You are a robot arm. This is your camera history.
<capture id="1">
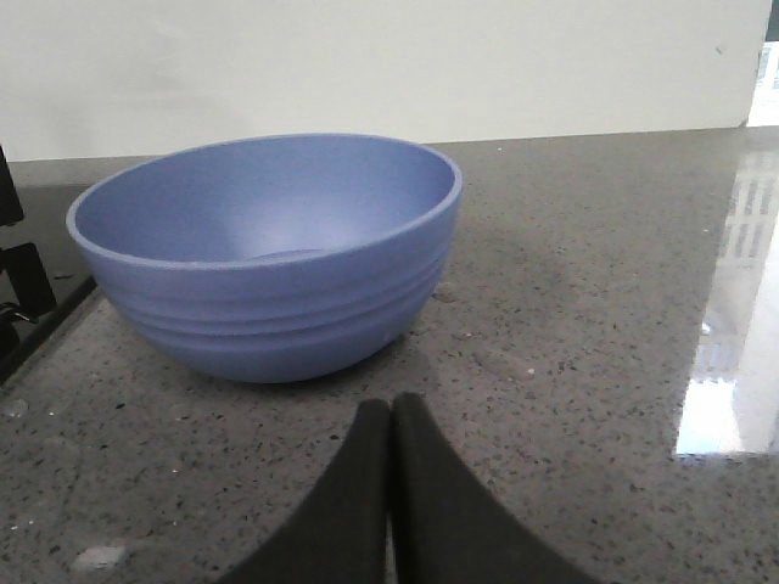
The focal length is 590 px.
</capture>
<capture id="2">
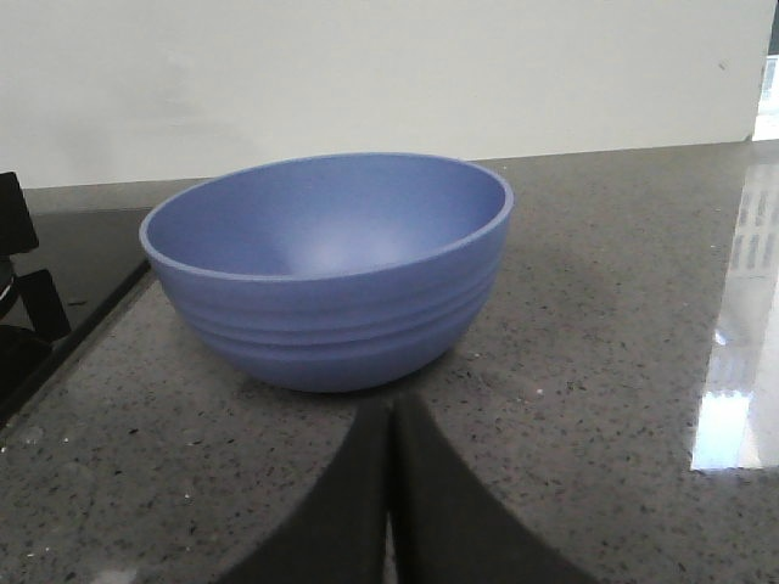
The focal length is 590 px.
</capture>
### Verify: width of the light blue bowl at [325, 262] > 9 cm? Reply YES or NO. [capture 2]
YES

